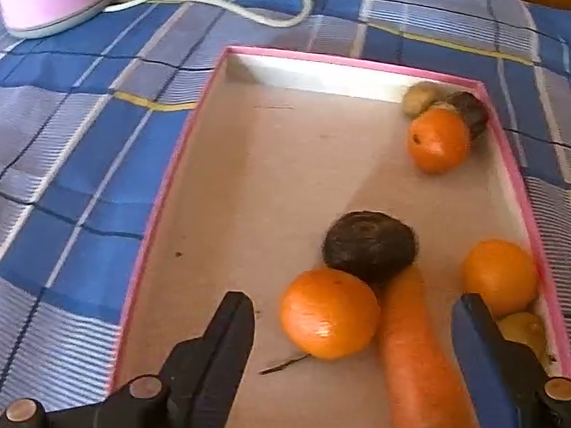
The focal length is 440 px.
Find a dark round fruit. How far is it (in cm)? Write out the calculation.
Position in the image: (369, 247)
Opposite edges: (332, 223), (405, 269)
Size in pixels = sqrt((405 - 332)^2 + (269 - 223)^2) = 86 px
True size ≈ 4.0 cm
Depth = focal length * true size / size in pixels = 440 * 4.0 / 86 = 20.5 cm
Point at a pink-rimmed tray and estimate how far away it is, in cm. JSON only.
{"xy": [183, 180], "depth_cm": 21.9}
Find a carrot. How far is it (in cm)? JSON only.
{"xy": [423, 375], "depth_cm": 15.9}
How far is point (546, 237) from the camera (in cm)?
25.0
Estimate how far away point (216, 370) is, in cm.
8.3
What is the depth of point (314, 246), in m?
0.22
